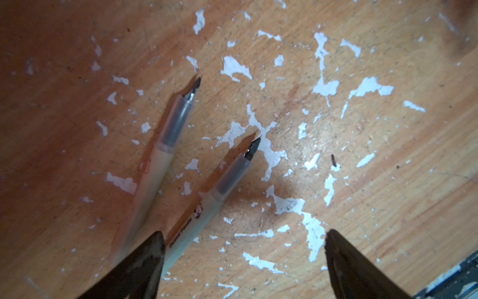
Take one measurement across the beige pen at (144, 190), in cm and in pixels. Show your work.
Physical size ≈ 12.3 cm
Opposite edges: (112, 262), (195, 81)
Size in pixels = √((195 − 112)² + (262 − 81)²) = 199 px
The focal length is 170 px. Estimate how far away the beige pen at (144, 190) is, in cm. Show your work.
Distance = focal length × physical size / size in pixels = 170 × 12.3 / 199 = 10.5 cm
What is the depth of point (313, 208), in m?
0.124
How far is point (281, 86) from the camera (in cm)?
10.6
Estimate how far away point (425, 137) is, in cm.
12.3
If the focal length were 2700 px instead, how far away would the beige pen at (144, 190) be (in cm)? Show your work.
Distance = focal length × physical size / size in pixels = 2700 × 12.3 / 199 = 166.9 cm
